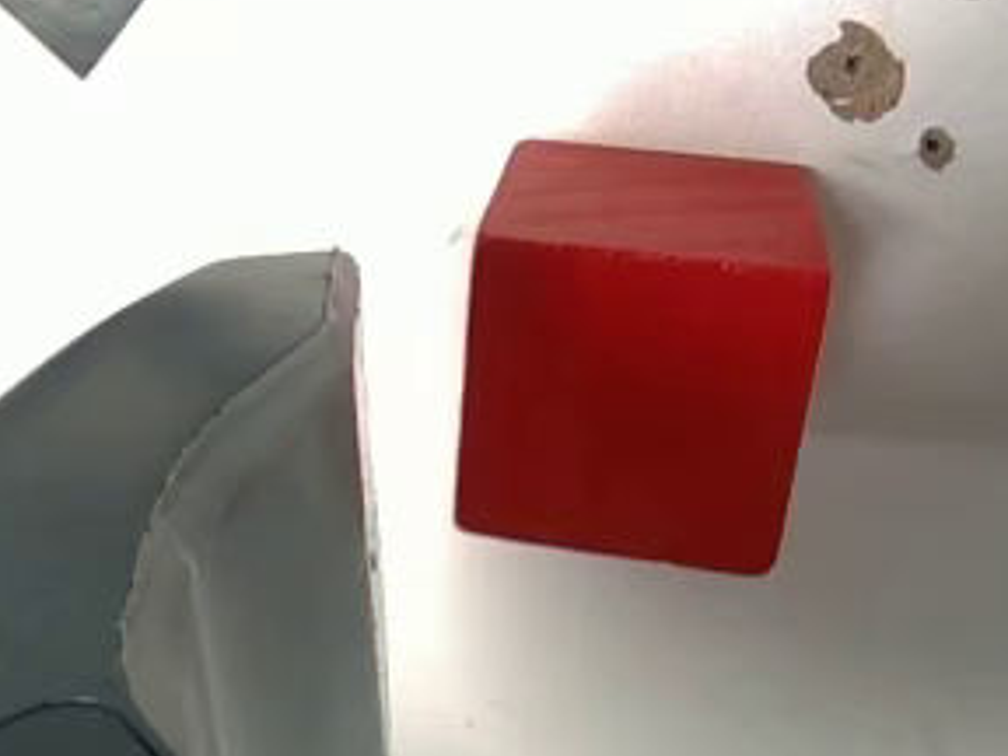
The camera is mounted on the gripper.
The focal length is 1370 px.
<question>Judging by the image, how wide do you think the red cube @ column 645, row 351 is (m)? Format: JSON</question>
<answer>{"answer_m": 0.039}</answer>
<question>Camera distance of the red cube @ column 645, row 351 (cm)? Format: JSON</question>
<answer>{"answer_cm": 15.5}</answer>
